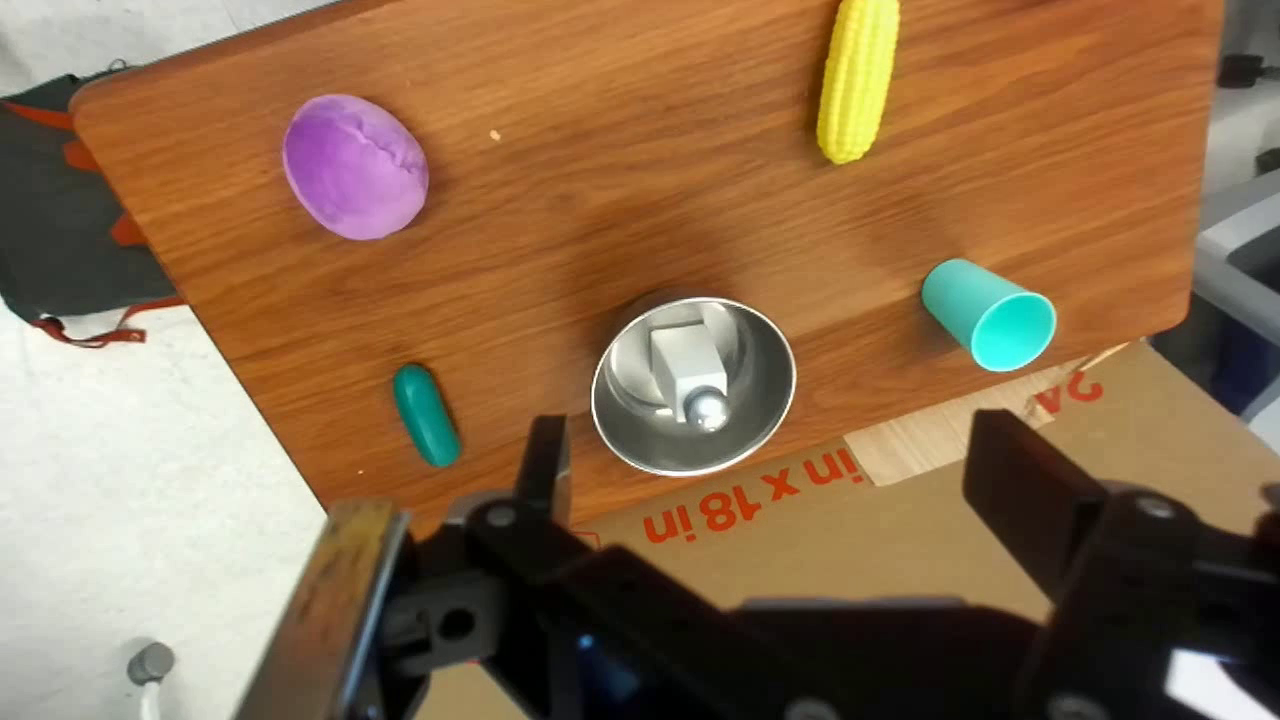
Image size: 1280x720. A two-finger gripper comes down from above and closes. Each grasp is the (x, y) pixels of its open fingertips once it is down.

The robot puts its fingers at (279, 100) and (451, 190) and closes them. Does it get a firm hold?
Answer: Yes

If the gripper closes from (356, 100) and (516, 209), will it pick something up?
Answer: No

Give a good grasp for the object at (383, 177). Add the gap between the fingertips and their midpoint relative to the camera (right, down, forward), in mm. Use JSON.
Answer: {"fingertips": [[276, 97], [439, 219]], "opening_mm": 88, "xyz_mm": [-134, -97, 353]}

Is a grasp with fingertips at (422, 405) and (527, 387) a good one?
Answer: No

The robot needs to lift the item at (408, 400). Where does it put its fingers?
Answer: [[392, 420], [463, 399]]

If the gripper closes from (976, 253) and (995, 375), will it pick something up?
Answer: Yes

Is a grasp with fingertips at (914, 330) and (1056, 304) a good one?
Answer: Yes

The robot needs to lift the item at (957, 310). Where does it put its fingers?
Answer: [[945, 360], [1031, 267]]

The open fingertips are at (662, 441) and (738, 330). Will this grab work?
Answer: Yes

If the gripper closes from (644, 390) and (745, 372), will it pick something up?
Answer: Yes

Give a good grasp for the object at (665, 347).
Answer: [[649, 402], [740, 364]]

